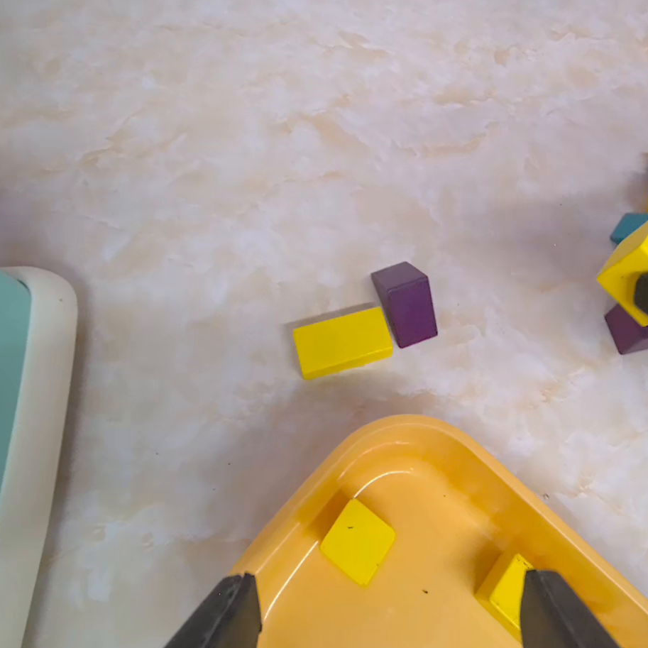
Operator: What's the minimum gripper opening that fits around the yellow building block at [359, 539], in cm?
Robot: 3.0 centimetres
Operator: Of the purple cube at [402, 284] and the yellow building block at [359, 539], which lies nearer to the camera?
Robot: The yellow building block is closer to the camera.
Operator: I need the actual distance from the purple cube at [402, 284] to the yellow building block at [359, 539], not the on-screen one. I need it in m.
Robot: Looks like 0.144 metres.
